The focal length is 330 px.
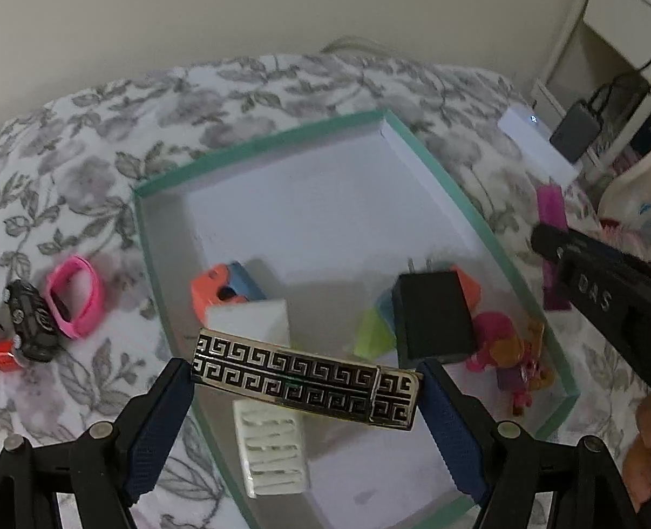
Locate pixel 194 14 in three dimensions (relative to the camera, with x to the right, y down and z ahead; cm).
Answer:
(-15.6, -31.7, 30.5)

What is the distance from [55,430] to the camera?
0.15 metres

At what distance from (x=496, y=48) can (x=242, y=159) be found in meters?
0.46

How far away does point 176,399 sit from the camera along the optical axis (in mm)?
91

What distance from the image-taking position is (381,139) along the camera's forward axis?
11.59 inches

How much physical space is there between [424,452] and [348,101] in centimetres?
32.5

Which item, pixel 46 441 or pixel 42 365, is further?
pixel 42 365

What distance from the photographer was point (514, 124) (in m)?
0.32

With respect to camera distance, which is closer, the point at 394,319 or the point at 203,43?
the point at 394,319

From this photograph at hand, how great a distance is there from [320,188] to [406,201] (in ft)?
0.23

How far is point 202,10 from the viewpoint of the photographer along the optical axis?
303 mm

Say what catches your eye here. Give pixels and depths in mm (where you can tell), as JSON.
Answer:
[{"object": "pink-and-orange toy", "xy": [508, 363], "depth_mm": 171}, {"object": "small black toy car", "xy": [31, 323], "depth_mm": 159}, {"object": "pink ring", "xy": [76, 295]}, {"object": "white charger block", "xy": [251, 323], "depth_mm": 158}, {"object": "teal-rimmed box", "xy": [481, 227], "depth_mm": 232}, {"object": "black plug adapter", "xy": [432, 319], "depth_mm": 168}]

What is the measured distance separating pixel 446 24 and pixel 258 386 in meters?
0.51

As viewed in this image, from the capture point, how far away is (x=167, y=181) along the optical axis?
226 millimetres

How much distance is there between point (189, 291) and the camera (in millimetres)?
212

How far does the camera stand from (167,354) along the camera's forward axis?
0.19m

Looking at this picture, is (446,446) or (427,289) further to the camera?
(427,289)

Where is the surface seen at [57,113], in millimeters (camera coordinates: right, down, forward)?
(-348, -206, 297)
